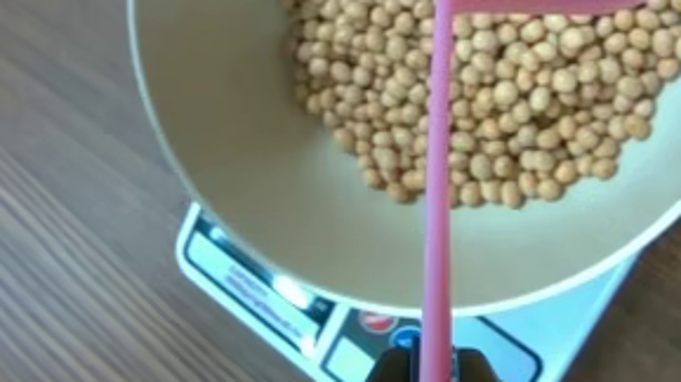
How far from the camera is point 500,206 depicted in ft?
0.746

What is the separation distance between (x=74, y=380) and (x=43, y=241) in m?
0.064

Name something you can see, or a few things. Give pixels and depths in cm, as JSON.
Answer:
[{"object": "beans", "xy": [491, 57], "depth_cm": 21.5}]

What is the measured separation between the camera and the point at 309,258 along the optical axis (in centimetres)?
20.3

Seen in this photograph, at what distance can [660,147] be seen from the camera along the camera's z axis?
0.648 ft

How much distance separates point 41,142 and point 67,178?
23 millimetres

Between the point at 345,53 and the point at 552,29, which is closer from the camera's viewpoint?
the point at 552,29

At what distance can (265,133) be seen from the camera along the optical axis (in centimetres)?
23.4

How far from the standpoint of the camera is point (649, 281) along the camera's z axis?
0.251 m

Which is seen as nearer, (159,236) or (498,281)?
(498,281)

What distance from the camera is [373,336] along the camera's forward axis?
27.9 centimetres

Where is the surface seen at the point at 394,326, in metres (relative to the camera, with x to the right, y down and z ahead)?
(0.020, 0.047, 0.274)

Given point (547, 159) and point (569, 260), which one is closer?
point (569, 260)

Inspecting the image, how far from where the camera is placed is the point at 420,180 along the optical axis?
0.764ft

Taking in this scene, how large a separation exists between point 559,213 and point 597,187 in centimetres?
1.3

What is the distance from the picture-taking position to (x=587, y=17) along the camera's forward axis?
205 millimetres

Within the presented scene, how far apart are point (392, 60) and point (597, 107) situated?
6.2 centimetres

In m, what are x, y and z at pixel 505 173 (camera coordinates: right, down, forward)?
(0.049, -0.005, 0.222)
